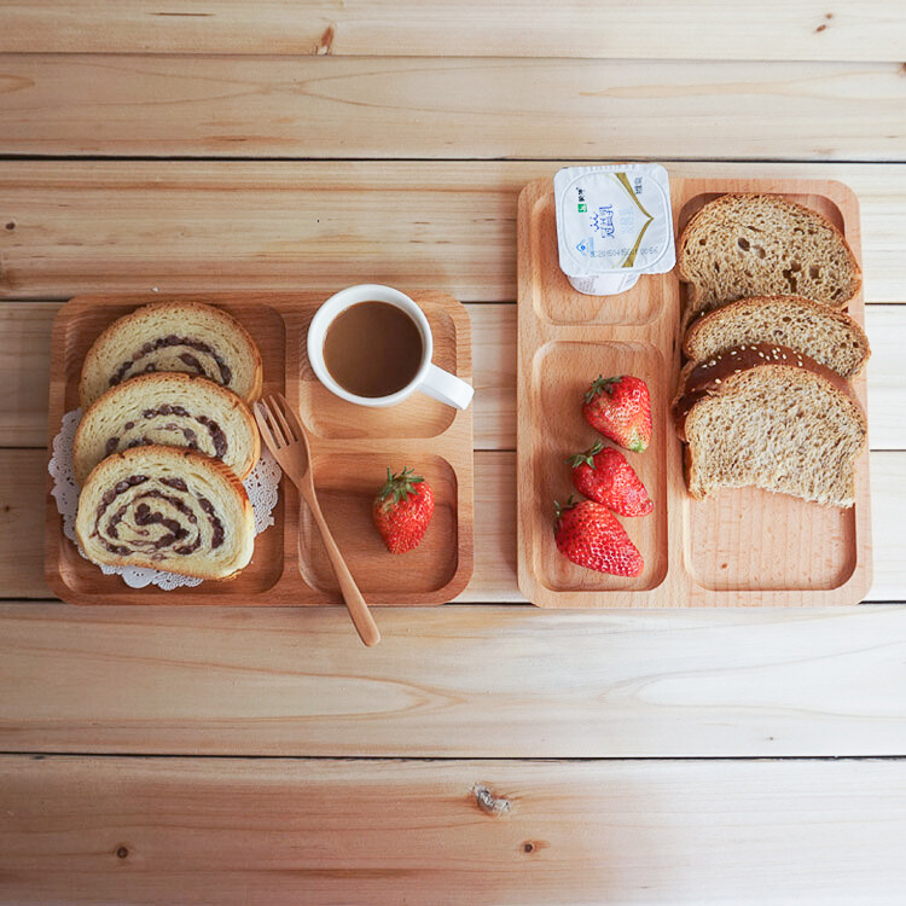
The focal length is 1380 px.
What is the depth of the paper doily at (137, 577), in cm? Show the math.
Edges: (48, 473), (273, 524)
Physical size ≈ 13.0 cm
Size in pixels = sqrt((273 - 48)^2 + (524 - 473)^2) = 231 px
Distance from the camera = focal length * physical size / size in pixels = 1380 * 13.0 / 231 = 77.7 cm
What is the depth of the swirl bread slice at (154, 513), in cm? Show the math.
Edges: (75, 522), (255, 522)
Physical size ≈ 9.9 cm
Size in pixels = 255 - 75 = 180 px
Distance from the camera = focal length * physical size / size in pixels = 1380 * 9.9 / 180 = 75.9 cm
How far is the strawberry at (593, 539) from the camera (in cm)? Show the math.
Edges: (557, 546), (636, 547)
Physical size ≈ 4.4 cm
Size in pixels = sqrt((636 - 557)^2 + (547 - 546)^2) = 79 px
Distance from the camera = focal length * physical size / size in pixels = 1380 * 4.4 / 79 = 76.9 cm
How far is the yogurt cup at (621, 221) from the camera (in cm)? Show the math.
Edges: (614, 164), (614, 294)
Physical size ≈ 7.2 cm
Size in pixels = 294 - 164 = 130 px
Distance from the camera = focal length * physical size / size in pixels = 1380 * 7.2 / 130 = 76.4 cm
